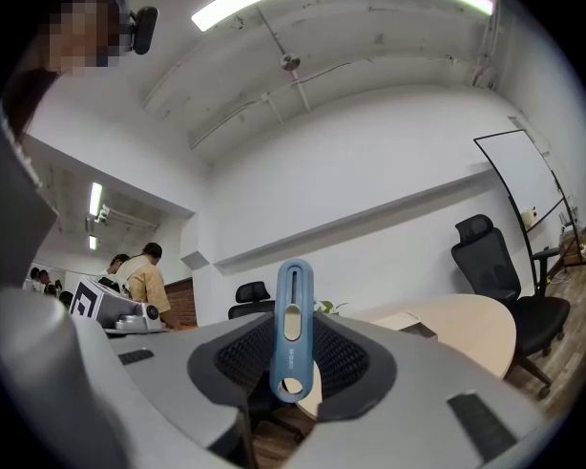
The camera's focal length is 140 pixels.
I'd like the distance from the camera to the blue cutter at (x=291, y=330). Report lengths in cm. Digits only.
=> 9.4
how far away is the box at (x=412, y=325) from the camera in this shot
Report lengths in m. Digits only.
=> 0.396
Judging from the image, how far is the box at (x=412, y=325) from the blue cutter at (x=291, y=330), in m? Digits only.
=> 0.616
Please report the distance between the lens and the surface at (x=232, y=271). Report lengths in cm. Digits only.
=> 157.2
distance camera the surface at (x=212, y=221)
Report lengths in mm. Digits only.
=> 1698
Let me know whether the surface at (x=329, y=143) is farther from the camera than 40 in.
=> Yes.
